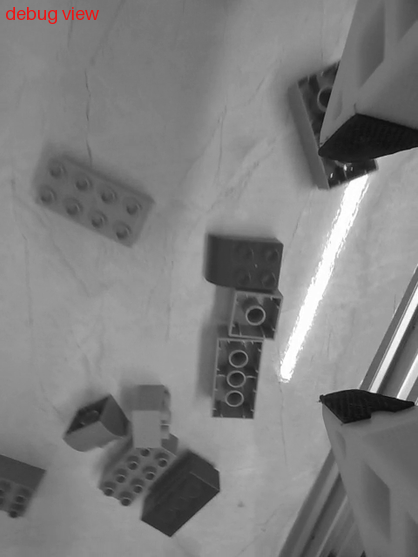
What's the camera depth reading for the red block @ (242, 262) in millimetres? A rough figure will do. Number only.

218

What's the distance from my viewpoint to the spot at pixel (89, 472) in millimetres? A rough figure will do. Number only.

285

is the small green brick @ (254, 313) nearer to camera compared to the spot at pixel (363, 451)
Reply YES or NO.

NO.

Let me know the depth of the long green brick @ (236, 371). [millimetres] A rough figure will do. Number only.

236

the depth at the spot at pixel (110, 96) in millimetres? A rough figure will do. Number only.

206

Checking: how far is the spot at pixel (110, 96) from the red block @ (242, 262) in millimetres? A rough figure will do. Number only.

130

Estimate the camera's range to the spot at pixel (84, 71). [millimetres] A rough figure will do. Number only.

202

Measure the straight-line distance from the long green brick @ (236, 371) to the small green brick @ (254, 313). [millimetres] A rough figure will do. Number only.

43

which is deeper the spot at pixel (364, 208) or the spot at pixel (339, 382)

spot at pixel (339, 382)

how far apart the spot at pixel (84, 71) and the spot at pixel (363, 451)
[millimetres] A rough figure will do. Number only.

234

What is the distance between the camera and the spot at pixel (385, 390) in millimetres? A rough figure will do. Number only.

269

